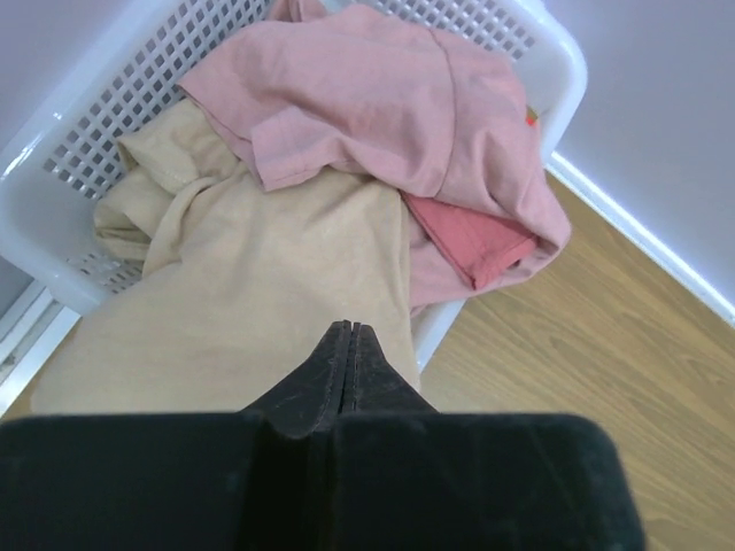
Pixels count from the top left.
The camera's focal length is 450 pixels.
the depth at the beige t-shirt @ (265, 277)? Report lengths in millimetres.
237

At what distance from the camera does the white lattice basket @ (551, 69) appear? Report lengths in millimetres.
340

please estimate depth for the dusty-pink t-shirt @ (368, 103)
Report lengths in millimetres.
289

If I'm looking through this camera, how far away is the red t-shirt @ (471, 235)? Report lengths in millimetres.
286

does point (642, 206) sit closer to the lens than point (360, 138) does
no

What's the depth to point (170, 61)? Report lengths in millimetres.
298

